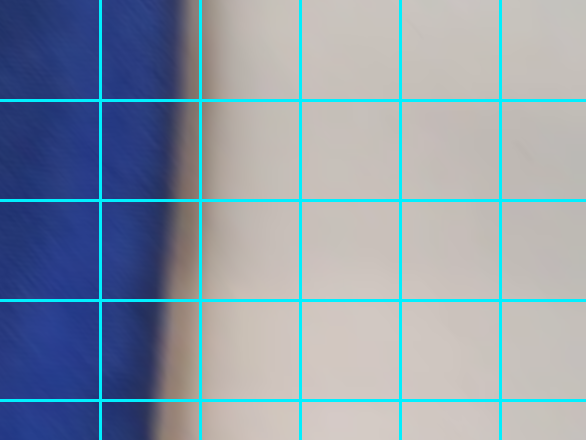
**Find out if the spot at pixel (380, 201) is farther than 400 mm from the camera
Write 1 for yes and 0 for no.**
0

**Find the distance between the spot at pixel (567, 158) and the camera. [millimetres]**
258 mm

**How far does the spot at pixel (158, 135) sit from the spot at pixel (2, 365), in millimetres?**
67 mm

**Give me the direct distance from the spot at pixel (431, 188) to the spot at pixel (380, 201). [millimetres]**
14 mm

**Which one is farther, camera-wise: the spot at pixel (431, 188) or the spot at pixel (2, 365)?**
The spot at pixel (431, 188)

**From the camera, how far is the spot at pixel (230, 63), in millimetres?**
243 mm

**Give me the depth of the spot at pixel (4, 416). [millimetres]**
215 mm

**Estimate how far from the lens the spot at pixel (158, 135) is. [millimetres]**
225 mm

